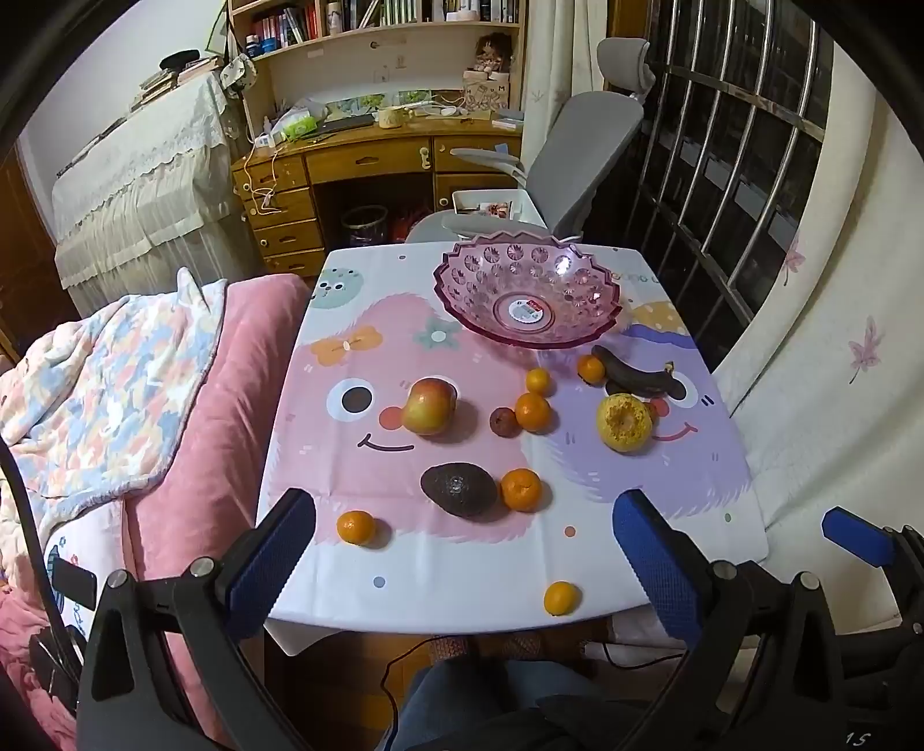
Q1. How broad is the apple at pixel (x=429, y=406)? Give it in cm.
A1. 5.4 cm

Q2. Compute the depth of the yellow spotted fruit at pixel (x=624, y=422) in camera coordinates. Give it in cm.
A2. 38.4 cm

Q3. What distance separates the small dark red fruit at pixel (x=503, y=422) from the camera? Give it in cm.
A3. 41.5 cm

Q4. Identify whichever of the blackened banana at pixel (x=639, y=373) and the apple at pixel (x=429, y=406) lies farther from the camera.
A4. the blackened banana

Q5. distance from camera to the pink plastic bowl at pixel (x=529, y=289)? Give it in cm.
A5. 58.1 cm

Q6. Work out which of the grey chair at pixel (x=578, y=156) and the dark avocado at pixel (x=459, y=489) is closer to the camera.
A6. the dark avocado

